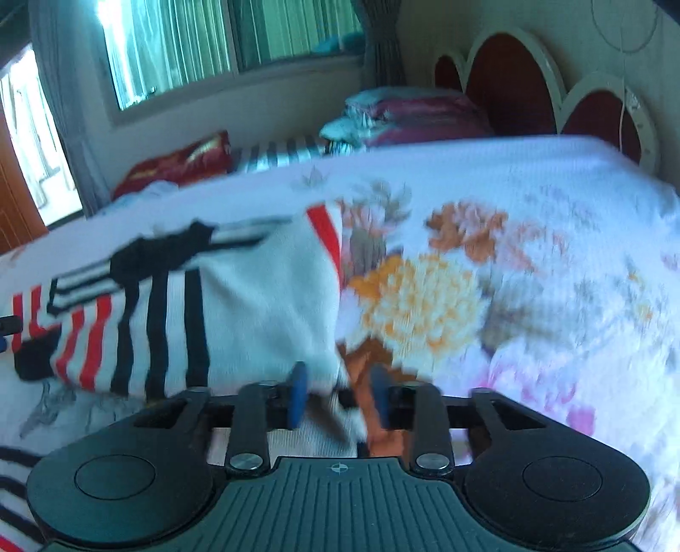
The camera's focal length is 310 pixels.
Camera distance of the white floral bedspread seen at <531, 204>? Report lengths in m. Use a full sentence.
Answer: The white floral bedspread seen at <531, 204> sits 0.34 metres from the camera.
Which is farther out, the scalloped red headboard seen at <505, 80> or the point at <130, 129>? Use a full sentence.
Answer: From the camera's viewpoint, the farther of the scalloped red headboard seen at <505, 80> and the point at <130, 129> is the point at <130, 129>.
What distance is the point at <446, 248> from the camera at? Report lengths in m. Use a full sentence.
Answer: The camera sees the point at <446, 248> at a depth of 0.30 metres.
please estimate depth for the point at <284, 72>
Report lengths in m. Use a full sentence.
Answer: The point at <284, 72> appears at a camera distance of 1.50 metres.
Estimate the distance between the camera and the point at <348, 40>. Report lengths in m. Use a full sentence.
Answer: The picture puts the point at <348, 40> at a depth of 1.65 metres.
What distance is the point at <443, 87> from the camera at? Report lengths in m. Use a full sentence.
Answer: In camera coordinates, the point at <443, 87> has a depth of 1.48 metres.
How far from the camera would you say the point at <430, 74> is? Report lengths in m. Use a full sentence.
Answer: The z-distance from the camera to the point at <430, 74> is 1.54 metres.
